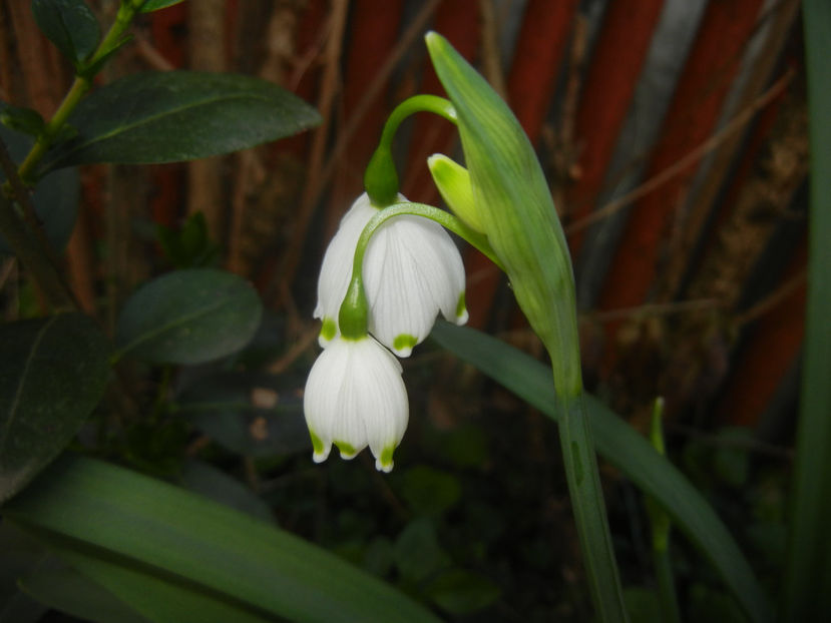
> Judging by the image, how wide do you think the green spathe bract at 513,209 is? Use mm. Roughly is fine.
Roughly 8 millimetres
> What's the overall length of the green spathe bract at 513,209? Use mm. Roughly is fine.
Roughly 39 millimetres
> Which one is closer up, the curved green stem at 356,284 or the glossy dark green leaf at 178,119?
The curved green stem
